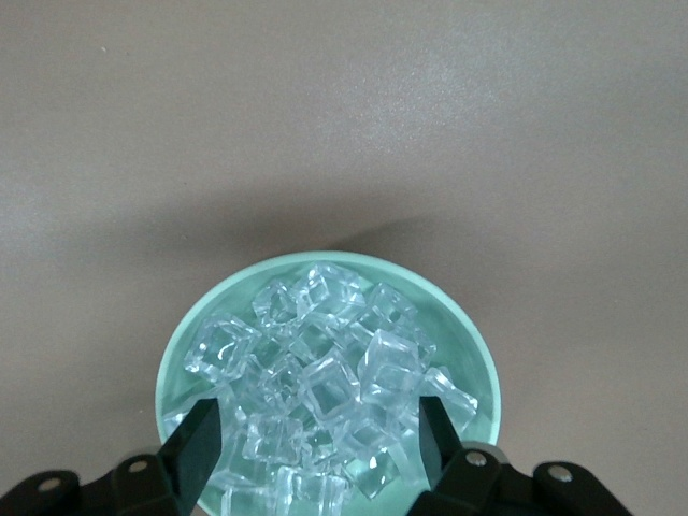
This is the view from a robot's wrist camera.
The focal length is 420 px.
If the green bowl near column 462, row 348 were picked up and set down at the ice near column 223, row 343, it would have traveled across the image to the left.
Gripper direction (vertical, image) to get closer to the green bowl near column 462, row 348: up.
